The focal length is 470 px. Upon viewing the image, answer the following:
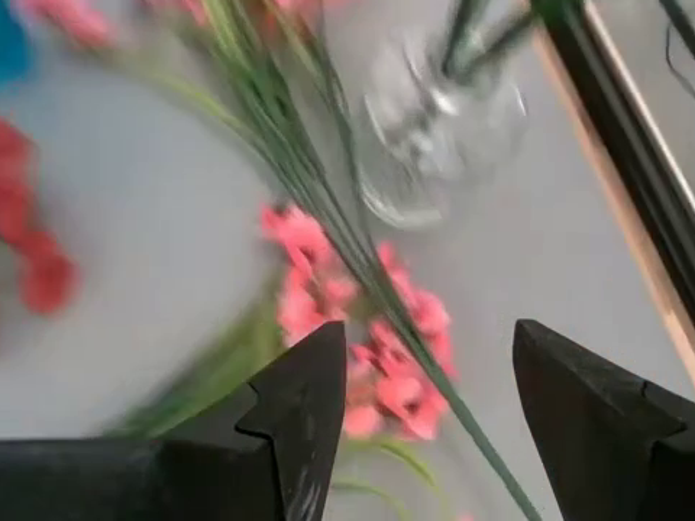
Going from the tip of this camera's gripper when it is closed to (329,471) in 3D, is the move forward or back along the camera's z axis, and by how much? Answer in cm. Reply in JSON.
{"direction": "back", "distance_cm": 2.0}

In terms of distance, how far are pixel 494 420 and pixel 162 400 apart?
0.513ft

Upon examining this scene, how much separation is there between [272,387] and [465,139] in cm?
14.7

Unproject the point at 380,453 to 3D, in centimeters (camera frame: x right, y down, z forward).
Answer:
(1.6, 9.0, 21.6)

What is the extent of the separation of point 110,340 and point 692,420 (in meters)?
0.227

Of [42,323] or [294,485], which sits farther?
[42,323]

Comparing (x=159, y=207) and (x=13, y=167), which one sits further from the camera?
(x=159, y=207)

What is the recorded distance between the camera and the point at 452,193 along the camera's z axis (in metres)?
0.265

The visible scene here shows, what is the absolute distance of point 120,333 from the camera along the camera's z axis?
0.738ft

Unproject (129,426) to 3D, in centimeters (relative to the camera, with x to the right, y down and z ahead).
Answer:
(-9.4, 7.2, 20.9)

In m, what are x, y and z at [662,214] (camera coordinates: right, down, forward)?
(0.191, -0.028, 0.266)

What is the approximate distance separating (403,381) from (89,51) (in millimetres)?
249

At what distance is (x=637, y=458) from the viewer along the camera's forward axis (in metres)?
0.057

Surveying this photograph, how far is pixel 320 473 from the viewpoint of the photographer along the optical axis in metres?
0.080

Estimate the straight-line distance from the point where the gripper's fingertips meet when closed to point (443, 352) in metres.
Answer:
0.119

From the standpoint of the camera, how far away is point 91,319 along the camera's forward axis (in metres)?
0.226

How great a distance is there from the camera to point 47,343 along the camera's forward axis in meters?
0.220

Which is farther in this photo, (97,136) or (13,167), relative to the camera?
(97,136)

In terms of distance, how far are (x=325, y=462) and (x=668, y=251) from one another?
270mm

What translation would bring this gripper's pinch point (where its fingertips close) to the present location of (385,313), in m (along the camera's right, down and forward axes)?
(-0.002, 0.005, 0.108)

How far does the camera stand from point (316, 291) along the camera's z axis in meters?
0.213

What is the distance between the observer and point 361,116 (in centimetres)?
27.5

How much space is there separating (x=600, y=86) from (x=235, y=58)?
227 millimetres

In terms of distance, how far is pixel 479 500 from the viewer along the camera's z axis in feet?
0.698

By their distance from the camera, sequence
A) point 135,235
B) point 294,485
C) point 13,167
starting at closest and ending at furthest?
point 294,485 → point 13,167 → point 135,235

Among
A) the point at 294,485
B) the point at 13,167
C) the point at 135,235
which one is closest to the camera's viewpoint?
the point at 294,485

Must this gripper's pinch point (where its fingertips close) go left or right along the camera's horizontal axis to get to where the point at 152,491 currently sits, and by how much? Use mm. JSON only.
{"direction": "left", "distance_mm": 34}
